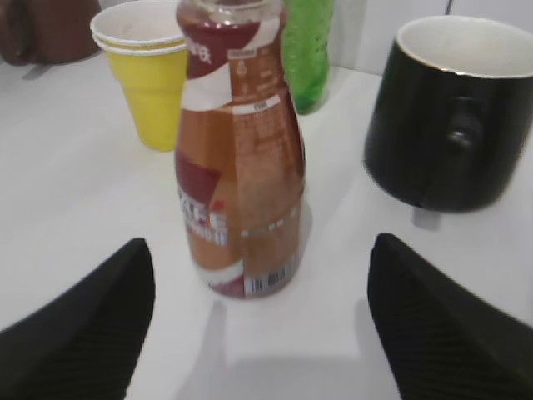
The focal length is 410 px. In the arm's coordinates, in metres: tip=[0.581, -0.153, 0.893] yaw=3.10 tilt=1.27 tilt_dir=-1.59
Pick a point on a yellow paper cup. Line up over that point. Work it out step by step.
Yellow paper cup: at (148, 70)
Going straight down, the gripper lands at: (270, 362)
Error right in the picture ≈ -0.068 m
Error up in the picture ≈ 0.156 m
Picture right, in the arm's axes = (cos(yaw), sin(yaw)) = (cos(3.10), sin(3.10)) = (-0.999, 0.042)
Picture up, in the arm's axes = (-sin(yaw), cos(yaw)) = (-0.042, -0.999)
Move = error right × picture right + error up × picture up = -0.068 × (-0.999, 0.042) + 0.156 × (-0.042, -0.999) = (0.061, -0.159) m
Target = tip + move = (0.581, -0.153) + (0.061, -0.159) = (0.642, -0.312) m
Length of the move = √(0.061² + (-0.159)²) = 0.170 m
Lined up to begin with (within 0.02 m)? 0.170 ≥ 0.02, so no
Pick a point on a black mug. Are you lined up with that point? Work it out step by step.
Black mug: at (448, 131)
Going straight down, the gripper lands at: (270, 362)
Error right in the picture ≈ 0.088 m
Error up in the picture ≈ 0.089 m
Picture right, in the arm's axes = (cos(yaw), sin(yaw)) = (cos(3.10), sin(3.10)) = (-0.999, 0.042)
Picture up, in the arm's axes = (-sin(yaw), cos(yaw)) = (-0.042, -0.999)
Move = error right × picture right + error up × picture up = 0.088 × (-0.999, 0.042) + 0.089 × (-0.042, -0.999) = (-0.092, -0.085) m
Target = tip + move = (0.581, -0.153) + (-0.092, -0.085) = (0.489, -0.238) m
Length of the move = √((-0.092)² + (-0.085)²) = 0.125 m
Lined up (within 0.02 m)? 0.125 ≥ 0.02, so no
